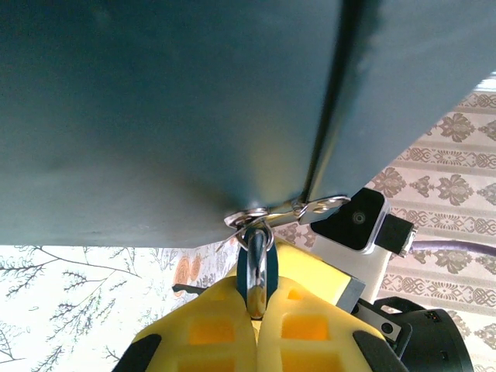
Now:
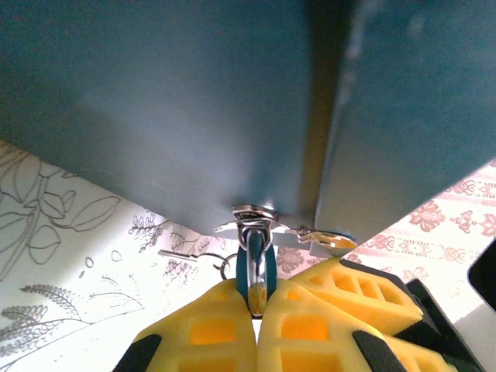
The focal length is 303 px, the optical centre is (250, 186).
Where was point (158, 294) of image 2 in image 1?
[41, 342]
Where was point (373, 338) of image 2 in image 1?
on the gripper
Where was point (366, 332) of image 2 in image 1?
on the gripper
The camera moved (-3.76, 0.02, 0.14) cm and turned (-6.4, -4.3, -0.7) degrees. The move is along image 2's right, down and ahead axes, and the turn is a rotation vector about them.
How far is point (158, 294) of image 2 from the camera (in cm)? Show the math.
In image 1: (41, 342)
Lens distortion: small
With the camera's turn undone = (41, 342) rotated by (6.4, 4.3, 0.7) degrees = (80, 293)
Parallax in x = 80 - 158 = -78 px
Pixels from centre = 80 - 250 = -170 px
Depth = (focal length * move right - pixels from centre * move ahead) / parallax = (303 * (-3.76) - (-170) * 0.14) / (-78) = (-1139.28 - (-23.8)) / (-78) = -1115.48 / (-78) = 14.3 cm
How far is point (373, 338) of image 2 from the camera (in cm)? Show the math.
In image 1: it moves with the camera, so can't triangulate
Depth: about 6.1 cm
